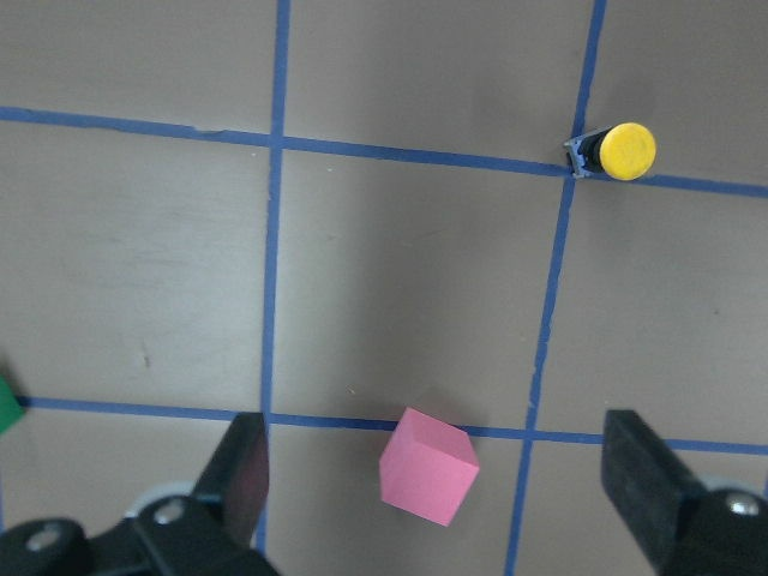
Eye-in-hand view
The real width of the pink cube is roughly 80 mm.
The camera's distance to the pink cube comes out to 437 mm.
